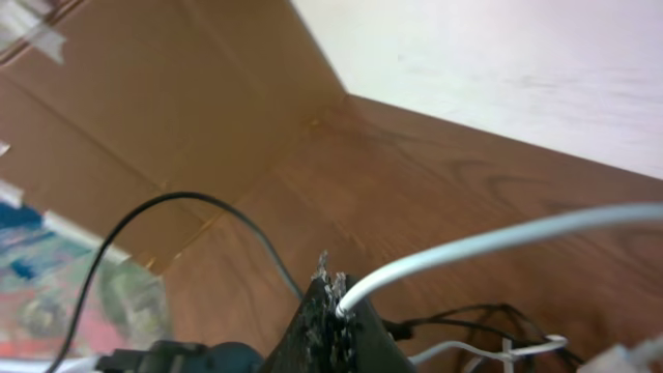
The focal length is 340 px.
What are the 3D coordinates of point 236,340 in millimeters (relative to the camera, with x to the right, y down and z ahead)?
(-188, 319, 686)

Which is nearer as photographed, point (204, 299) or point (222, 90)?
point (204, 299)

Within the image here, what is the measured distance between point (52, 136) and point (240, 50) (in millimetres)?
489

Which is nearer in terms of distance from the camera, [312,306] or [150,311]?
[312,306]

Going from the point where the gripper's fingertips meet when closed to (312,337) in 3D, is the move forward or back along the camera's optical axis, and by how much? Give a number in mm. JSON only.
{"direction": "back", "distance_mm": 29}

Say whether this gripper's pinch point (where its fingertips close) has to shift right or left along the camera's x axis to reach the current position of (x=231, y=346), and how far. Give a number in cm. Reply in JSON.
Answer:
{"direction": "left", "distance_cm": 6.9}

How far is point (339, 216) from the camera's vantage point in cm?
75.9

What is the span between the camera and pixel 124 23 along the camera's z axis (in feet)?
2.480

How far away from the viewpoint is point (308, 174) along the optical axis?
0.925 m

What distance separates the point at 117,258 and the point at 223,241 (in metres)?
0.303

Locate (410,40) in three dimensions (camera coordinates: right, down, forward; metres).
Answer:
(0.162, -0.284, 0.660)

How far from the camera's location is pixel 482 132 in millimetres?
693

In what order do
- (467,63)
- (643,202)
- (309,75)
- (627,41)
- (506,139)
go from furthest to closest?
(309,75)
(506,139)
(467,63)
(643,202)
(627,41)

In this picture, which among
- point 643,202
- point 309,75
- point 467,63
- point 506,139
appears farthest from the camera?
point 309,75

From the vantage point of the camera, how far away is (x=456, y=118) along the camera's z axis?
2.432 feet

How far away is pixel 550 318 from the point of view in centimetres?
43.2

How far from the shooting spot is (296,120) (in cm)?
104.8

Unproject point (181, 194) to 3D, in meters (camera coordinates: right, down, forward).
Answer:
(-0.411, 0.026, 0.941)

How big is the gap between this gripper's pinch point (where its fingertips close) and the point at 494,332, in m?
0.456

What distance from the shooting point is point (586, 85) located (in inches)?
17.58

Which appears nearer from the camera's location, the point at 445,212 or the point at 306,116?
the point at 445,212

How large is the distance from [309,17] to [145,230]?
748 millimetres

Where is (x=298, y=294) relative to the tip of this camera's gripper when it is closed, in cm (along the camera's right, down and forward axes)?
(-5.7, 18.0, 56.3)

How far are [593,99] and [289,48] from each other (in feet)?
2.432

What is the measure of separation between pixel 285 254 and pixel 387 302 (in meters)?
0.289

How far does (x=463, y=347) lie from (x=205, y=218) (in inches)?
31.50

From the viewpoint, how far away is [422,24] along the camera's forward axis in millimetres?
600
